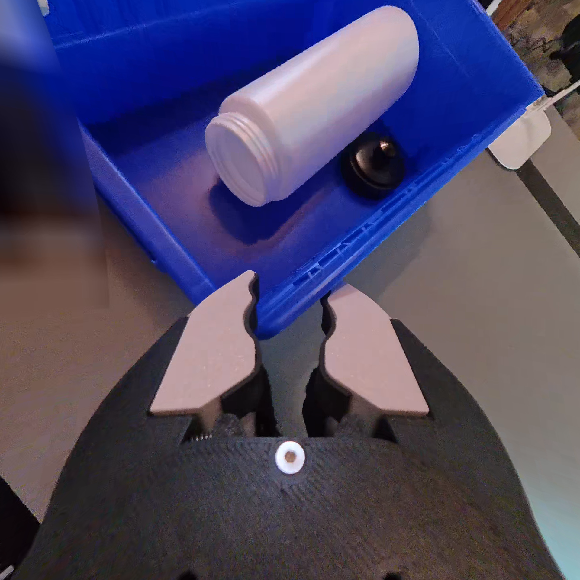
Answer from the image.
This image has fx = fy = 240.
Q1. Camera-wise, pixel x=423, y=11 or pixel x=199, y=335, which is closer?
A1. Pixel x=199, y=335.

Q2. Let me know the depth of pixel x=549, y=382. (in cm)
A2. 27.1 centimeters.

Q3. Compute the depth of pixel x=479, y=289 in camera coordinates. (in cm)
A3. 26.9 centimeters.

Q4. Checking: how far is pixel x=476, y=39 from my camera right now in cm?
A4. 19.2 centimeters.

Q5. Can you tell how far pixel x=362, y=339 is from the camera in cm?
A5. 8.4 centimeters.

